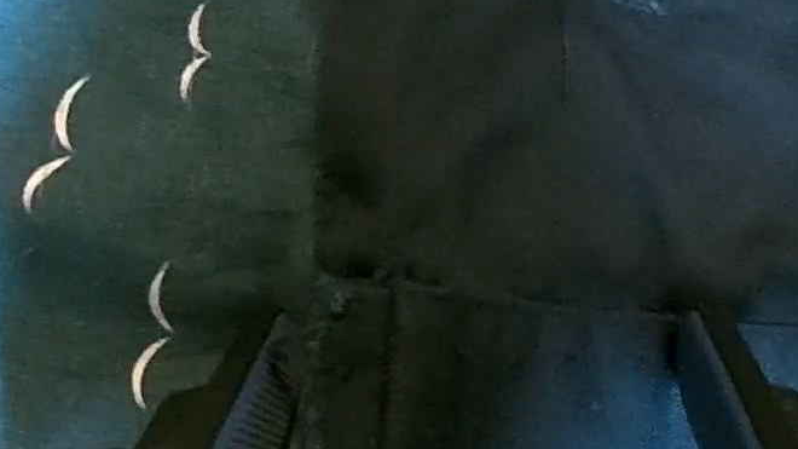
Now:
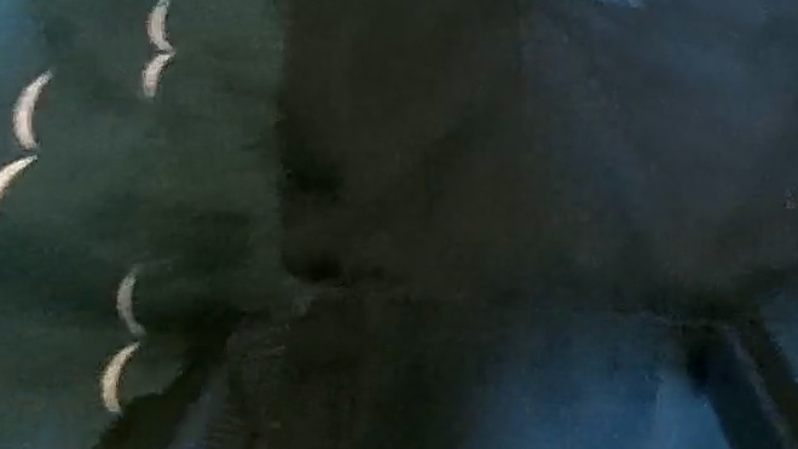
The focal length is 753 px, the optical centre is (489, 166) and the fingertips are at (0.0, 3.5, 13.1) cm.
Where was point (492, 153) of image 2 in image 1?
[529, 157]
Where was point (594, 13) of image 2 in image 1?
[627, 22]
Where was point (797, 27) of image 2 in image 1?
out of view
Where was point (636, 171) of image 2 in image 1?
[668, 177]
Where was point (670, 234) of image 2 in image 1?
[700, 239]
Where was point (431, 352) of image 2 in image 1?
[469, 349]
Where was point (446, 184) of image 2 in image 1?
[489, 190]
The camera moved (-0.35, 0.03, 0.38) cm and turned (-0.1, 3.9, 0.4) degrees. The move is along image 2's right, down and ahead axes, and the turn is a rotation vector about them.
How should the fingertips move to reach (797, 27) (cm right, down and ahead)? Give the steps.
In image 1: out of view, so can't triangulate
Depth ~ 15.4 cm
Right of the camera ~ 6.8 cm
Down from the camera ~ -3.1 cm
From the fingertips = (right, down, depth) - fingertips = (6.8, -3.1, 15.4) - (0.0, 3.5, 13.1) = (6.8, -6.6, 2.3) cm
Would the fingertips close on that exact spot? no
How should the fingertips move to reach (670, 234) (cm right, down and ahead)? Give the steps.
In image 1: (700, 239)
Lens distortion: too large to triangulate
Depth ~ 12.4 cm
Right of the camera = (x - centre x) * depth / focal length = (670 - 489) * 12.4 / 753 = 3.0 cm
Down from the camera = (y - centre y) * depth / focal length = (234 - 166) * 12.4 / 753 = 1.1 cm
From the fingertips = (right, down, depth) - fingertips = (3.0, 1.1, 12.4) - (0.0, 3.5, 13.1) = (3.0, -2.4, -0.7) cm
Would the fingertips close on that exact spot? no
